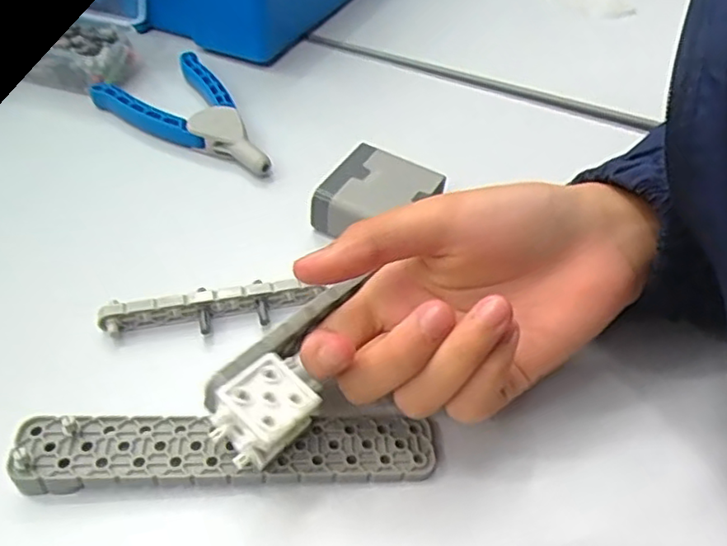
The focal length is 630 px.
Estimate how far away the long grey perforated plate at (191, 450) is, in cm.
23.2
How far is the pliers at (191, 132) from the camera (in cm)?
37.5
